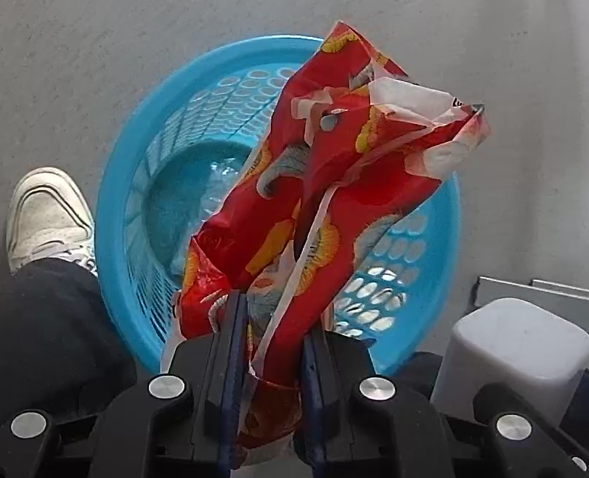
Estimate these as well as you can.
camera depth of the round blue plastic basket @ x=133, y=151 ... 25 cm.
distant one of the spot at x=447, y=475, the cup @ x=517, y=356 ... The cup @ x=517, y=356.
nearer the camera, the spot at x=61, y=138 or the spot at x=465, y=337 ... The spot at x=465, y=337.
